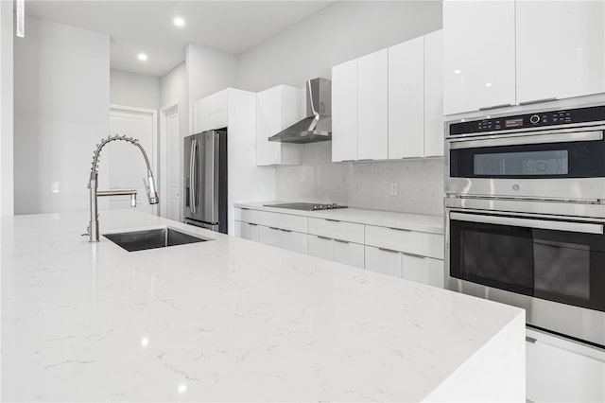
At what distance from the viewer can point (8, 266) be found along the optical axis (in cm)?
111

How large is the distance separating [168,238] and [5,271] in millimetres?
961

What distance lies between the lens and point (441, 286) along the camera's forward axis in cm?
206

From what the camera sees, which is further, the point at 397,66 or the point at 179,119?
the point at 179,119

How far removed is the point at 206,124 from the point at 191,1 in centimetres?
128

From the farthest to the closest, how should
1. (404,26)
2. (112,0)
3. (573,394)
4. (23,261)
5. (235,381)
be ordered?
1. (112,0)
2. (404,26)
3. (573,394)
4. (23,261)
5. (235,381)

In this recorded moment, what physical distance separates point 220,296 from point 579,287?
1537 millimetres

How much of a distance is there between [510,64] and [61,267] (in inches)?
80.9

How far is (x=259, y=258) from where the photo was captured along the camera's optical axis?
122 cm

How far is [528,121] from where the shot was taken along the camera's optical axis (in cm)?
163

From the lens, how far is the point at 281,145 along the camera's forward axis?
378cm

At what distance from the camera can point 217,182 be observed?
3.76 m

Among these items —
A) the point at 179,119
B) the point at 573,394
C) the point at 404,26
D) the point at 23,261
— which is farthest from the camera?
the point at 179,119

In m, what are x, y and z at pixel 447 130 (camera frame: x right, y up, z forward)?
(0.81, 0.40, 1.95)

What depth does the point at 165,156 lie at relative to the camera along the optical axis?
19.1 ft

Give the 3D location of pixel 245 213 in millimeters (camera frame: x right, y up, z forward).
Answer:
(-616, -127, 3754)

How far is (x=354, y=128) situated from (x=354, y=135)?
2.4 inches

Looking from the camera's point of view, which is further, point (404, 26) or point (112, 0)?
point (112, 0)

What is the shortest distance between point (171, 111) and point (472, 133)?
4.93 metres

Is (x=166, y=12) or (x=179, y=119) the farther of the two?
(x=179, y=119)

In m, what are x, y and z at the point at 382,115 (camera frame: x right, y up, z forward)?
(0.60, 0.65, 2.63)

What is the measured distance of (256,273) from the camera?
1028 mm

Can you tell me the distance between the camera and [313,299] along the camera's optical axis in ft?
2.65
